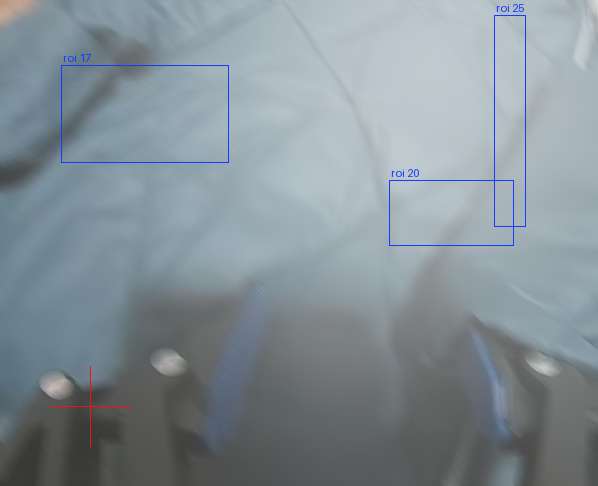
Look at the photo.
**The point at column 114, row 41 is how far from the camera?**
Approximately 15.0 centimetres

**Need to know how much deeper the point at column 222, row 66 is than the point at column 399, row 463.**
Approximately 4.9 centimetres

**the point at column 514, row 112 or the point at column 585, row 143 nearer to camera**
The point at column 585, row 143

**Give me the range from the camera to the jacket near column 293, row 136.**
Approximately 14.3 centimetres

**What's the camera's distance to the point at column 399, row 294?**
Approximately 12.5 centimetres

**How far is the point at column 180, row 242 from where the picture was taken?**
Approximately 12.9 centimetres

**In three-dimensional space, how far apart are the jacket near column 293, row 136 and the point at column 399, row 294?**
Approximately 6.7 centimetres

